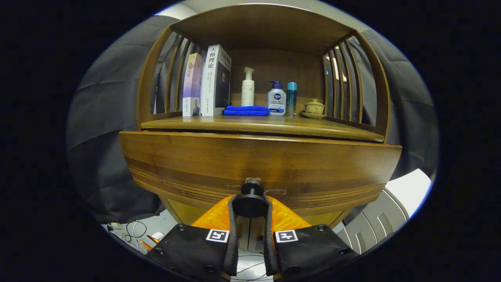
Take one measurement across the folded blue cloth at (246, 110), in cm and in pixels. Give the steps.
Physical span: about 13.7 cm
Edge pixels: (223, 110), (270, 111)
Apparent span = sqrt((270 - 223)^2 + (111 - 110)^2) = 47 px
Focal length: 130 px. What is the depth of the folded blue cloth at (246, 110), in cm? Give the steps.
Depth = focal length * physical span / apparent span = 130 * 13.7 / 47 = 37.9 cm
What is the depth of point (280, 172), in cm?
16.8
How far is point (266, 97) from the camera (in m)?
0.49
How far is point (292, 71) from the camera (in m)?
0.45
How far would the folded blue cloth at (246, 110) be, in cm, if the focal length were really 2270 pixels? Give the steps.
Depth = focal length * physical span / apparent span = 2270 * 13.7 / 47 = 661.7 cm
